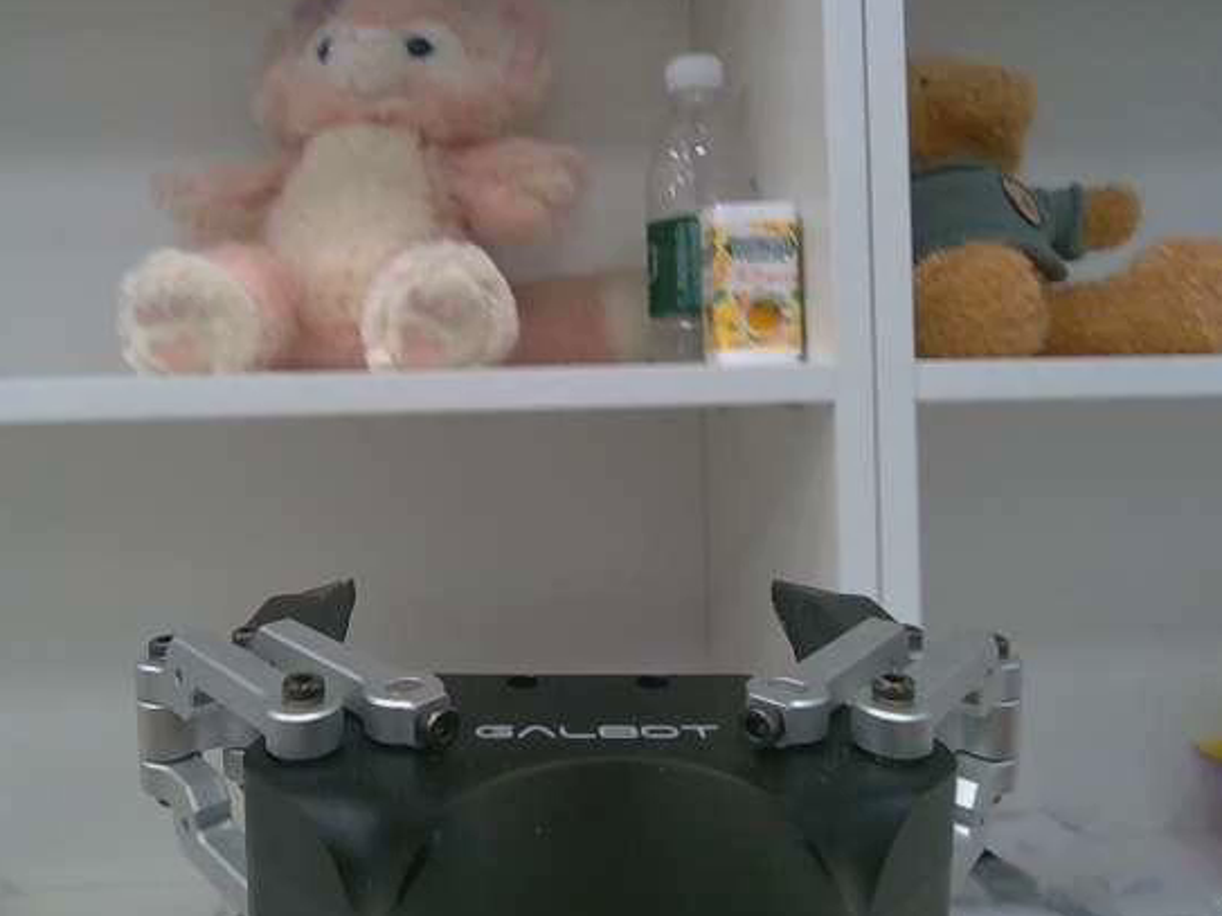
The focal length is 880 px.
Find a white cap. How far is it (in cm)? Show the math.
Position in the image: (692, 73)
Edges: (667, 74), (723, 74)
Apparent size = 723 - 667 = 56 px
Actual size ≈ 3.2 cm
Depth = focal length · actual size / apparent size = 880 · 3.2 / 56 = 50.3 cm
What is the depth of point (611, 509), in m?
0.632
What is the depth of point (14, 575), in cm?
60.7
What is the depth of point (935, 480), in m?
0.646
